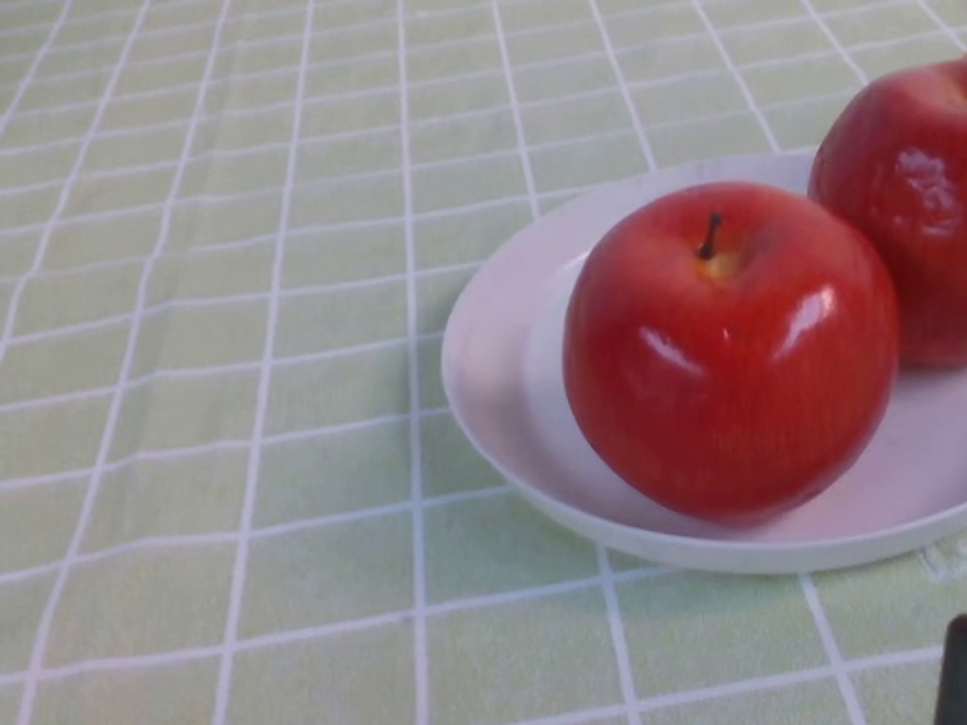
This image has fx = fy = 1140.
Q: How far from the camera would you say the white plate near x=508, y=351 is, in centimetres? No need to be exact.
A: ~36 centimetres.
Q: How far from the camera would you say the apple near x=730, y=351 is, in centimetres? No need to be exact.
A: ~24 centimetres.
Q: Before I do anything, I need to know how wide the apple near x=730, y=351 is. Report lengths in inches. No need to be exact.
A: ~3 inches.
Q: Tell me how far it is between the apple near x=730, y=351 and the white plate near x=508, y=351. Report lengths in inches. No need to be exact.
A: ~5 inches.
